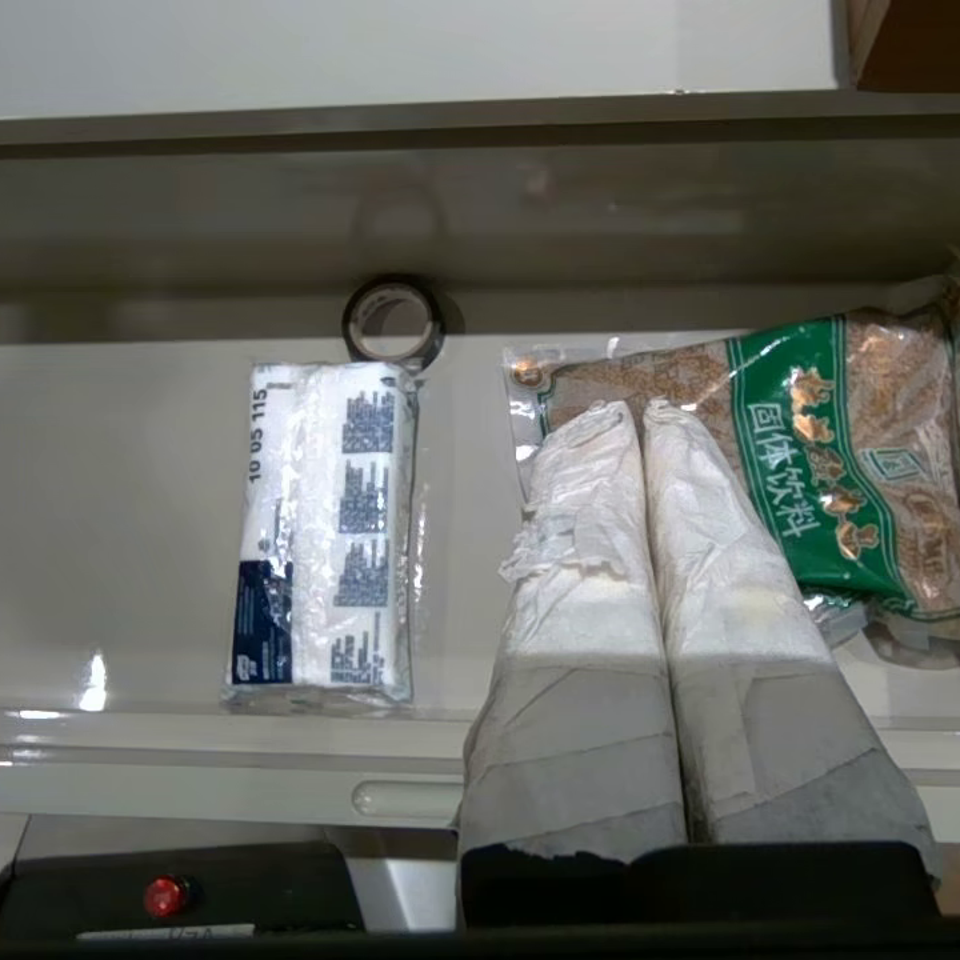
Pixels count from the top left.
- the tissue pack real-world length: 0.179 meters
- the tissue pack_width: 0.091 meters
- the tissue pack depth (from camera): 0.466 meters
